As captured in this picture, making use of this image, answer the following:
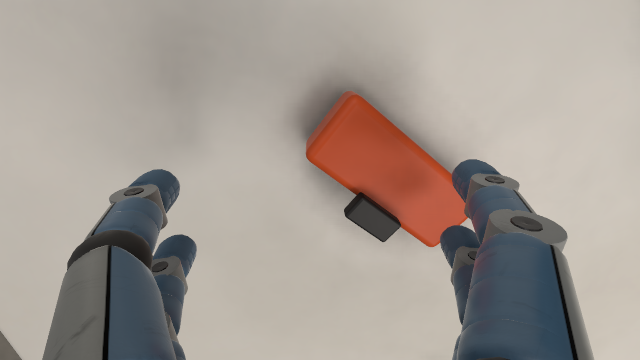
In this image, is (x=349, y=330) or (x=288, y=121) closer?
(x=288, y=121)

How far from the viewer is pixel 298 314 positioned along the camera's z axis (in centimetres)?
26.0

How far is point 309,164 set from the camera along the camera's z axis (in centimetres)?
19.7

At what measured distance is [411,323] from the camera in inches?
10.65

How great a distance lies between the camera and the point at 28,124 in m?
0.179

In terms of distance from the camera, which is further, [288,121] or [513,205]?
[288,121]

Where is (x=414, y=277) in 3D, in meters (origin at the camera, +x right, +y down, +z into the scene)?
(0.089, 0.092, 0.246)

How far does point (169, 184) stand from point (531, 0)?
0.757 feet

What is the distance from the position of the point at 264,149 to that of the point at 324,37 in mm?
85

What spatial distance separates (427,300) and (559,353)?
24.7 cm

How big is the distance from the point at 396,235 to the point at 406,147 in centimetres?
9.7

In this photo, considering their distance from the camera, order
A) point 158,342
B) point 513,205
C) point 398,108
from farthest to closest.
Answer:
1. point 398,108
2. point 513,205
3. point 158,342

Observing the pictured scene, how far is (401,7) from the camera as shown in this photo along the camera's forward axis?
0.159m

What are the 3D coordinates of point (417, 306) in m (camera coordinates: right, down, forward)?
(0.097, 0.126, 0.261)

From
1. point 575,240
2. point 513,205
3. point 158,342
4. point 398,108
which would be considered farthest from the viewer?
point 575,240

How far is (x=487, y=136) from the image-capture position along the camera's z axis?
7.61 inches

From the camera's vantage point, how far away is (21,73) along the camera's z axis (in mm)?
166

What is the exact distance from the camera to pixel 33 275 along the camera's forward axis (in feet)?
0.752

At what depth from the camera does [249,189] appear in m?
0.204

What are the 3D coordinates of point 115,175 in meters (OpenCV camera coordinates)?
(-0.153, -0.003, 0.195)

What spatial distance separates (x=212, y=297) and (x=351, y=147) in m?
0.199

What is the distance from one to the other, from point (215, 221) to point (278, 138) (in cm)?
8.9

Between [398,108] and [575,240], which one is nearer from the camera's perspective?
[398,108]
